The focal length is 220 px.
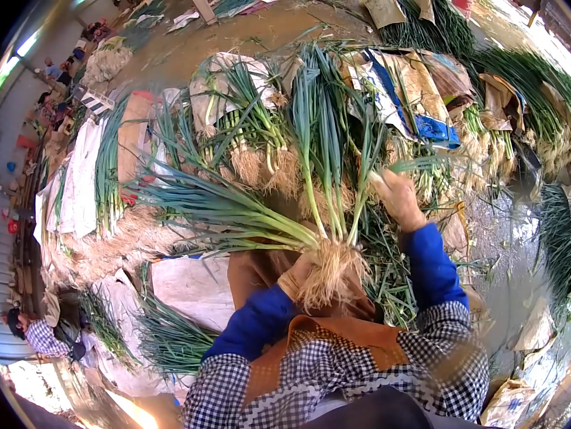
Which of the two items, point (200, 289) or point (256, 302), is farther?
point (200, 289)

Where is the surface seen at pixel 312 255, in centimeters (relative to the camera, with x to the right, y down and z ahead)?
(5.2, 7.8, 41.4)

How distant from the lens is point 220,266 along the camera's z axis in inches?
37.50

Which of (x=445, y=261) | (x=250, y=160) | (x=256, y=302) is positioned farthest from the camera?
(x=250, y=160)

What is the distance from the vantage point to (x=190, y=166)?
65.3 cm

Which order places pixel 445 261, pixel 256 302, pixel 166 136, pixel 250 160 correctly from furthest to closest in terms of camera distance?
pixel 166 136 → pixel 250 160 → pixel 256 302 → pixel 445 261

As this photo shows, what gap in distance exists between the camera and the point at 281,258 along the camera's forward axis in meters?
0.533

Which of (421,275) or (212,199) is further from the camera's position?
(212,199)

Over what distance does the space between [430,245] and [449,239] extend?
58.9 cm

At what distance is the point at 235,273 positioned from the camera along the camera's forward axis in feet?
1.858

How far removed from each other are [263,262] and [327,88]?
57.0 centimetres

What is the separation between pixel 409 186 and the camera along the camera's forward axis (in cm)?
33.9

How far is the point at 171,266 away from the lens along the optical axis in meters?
1.019

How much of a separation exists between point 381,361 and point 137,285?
4.475 feet

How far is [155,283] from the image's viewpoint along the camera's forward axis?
3.340 ft

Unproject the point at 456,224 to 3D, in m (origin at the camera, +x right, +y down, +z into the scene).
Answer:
(0.731, 0.040, 0.731)

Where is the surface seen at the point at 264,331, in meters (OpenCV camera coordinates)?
(-0.046, 0.236, 0.399)

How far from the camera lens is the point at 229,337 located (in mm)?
393

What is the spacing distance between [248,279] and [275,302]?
0.489 feet

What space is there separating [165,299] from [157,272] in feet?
0.505

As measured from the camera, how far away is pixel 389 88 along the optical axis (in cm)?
59.1

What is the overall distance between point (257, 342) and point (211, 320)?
65.0cm

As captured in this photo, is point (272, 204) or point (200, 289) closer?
point (272, 204)
